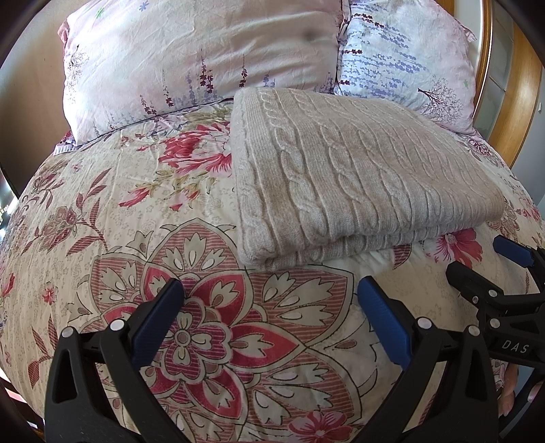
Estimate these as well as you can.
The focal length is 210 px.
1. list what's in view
floral bedspread, folded knit blanket, pillows, black gripper parts, part of a hand
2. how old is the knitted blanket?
can't tell from the photo
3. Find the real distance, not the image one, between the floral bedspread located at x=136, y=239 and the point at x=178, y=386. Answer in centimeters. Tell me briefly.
Around 10.7 cm, point to point.
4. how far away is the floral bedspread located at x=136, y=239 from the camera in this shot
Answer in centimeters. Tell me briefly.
About 13.4 cm.
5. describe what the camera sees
A folded beige cable-knit blanket lies on a bed with a red and brown floral bedspread, with floral pillows behind it and black gripper fingers in the foreground.
